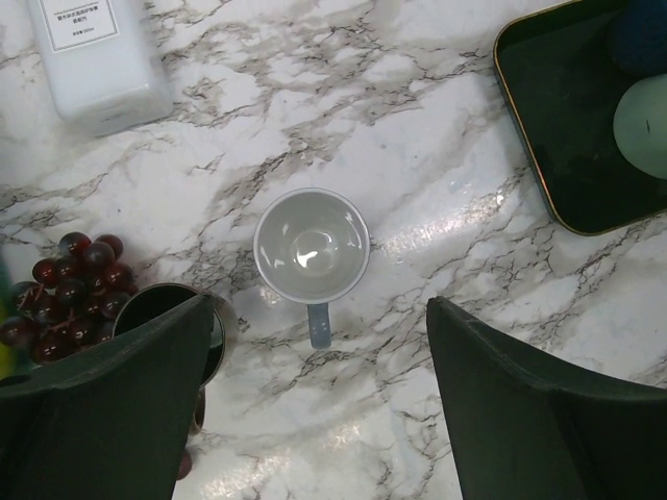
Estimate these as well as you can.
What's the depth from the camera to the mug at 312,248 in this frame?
approx. 12.9in
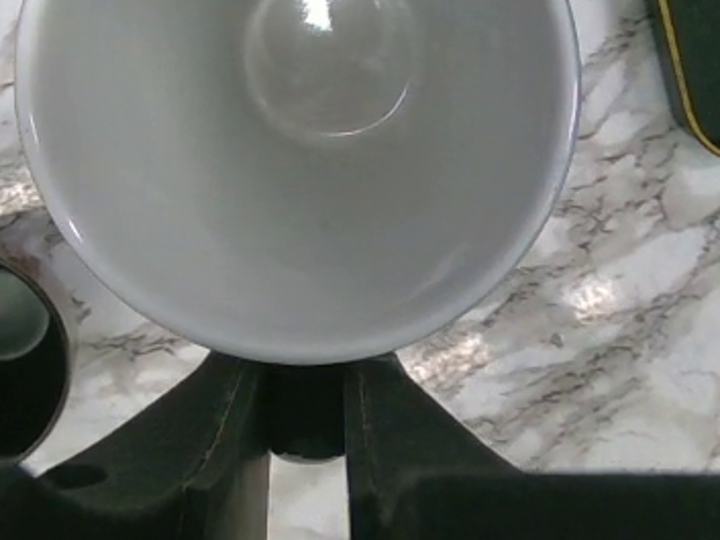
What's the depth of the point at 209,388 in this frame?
approx. 4.0in
